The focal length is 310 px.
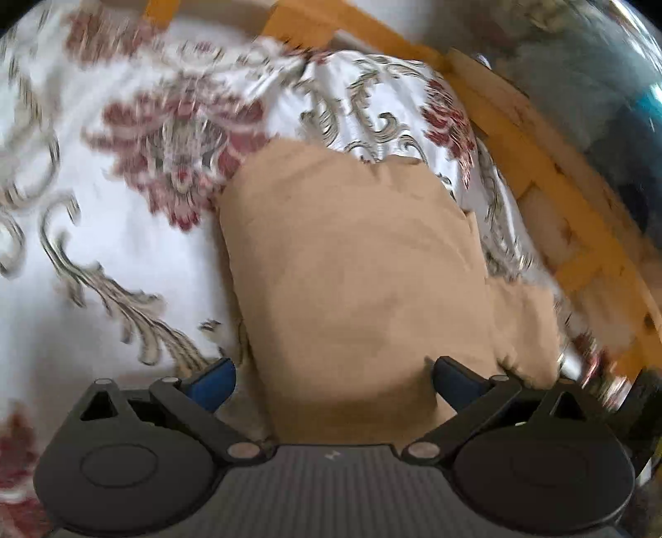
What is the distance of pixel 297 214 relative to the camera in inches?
6.45

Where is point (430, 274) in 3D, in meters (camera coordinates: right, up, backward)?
(0.055, 0.006, -0.170)

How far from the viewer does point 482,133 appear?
478 millimetres

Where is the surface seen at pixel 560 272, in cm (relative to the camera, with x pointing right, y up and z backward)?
(37.9, 2.2, -41.3)

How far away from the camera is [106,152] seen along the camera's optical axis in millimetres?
162

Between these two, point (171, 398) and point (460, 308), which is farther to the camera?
point (460, 308)

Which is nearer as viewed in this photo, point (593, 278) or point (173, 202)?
point (173, 202)

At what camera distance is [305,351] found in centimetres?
13.6

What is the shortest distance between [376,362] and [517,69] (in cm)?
58.1

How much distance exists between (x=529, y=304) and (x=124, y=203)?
1.232 feet

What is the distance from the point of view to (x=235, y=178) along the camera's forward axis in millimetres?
177

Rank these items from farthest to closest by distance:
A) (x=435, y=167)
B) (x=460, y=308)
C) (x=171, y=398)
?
(x=435, y=167)
(x=460, y=308)
(x=171, y=398)

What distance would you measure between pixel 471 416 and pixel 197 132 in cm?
26.0

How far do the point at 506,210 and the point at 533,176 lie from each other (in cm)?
9.9

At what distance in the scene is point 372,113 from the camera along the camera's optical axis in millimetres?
347

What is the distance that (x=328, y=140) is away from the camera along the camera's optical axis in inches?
11.84

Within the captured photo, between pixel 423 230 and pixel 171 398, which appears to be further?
pixel 423 230

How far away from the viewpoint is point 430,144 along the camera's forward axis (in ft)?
1.18

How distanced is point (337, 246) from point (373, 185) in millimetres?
55

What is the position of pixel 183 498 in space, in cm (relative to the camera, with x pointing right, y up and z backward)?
(-2.7, -3.9, -4.0)

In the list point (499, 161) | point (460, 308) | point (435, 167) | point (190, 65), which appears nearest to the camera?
point (460, 308)

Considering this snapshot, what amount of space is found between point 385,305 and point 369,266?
2.3 centimetres

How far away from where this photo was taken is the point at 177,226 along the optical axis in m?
0.18
